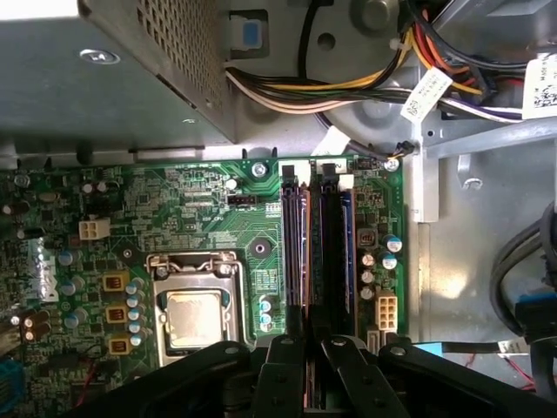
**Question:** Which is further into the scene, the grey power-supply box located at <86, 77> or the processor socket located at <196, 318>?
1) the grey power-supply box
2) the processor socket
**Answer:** 2) the processor socket

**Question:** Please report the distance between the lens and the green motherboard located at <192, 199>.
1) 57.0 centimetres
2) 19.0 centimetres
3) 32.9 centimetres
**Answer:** 2) 19.0 centimetres

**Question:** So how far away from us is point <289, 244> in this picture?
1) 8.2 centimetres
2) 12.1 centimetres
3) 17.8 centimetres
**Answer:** 3) 17.8 centimetres

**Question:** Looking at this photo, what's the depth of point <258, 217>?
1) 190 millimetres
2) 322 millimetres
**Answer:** 1) 190 millimetres

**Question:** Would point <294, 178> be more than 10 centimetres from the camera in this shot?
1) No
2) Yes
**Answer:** 2) Yes

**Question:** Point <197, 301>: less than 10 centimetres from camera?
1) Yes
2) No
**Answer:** 2) No

